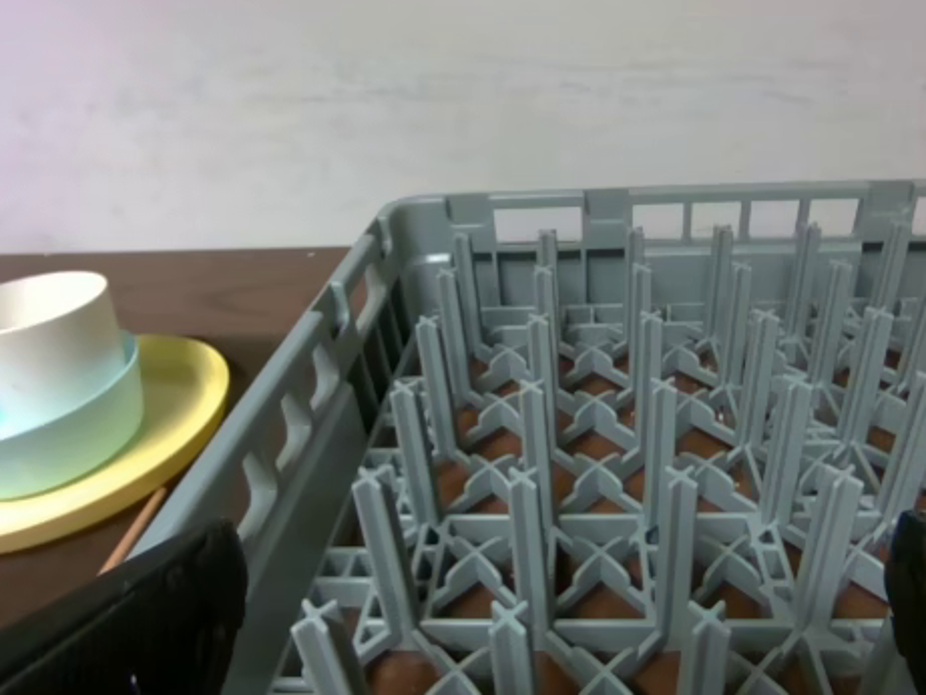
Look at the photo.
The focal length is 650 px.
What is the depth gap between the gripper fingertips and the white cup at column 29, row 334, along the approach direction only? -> 218 mm.
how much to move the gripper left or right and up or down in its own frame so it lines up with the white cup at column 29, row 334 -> 262 mm left; 62 mm down.
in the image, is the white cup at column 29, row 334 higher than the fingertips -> Yes.
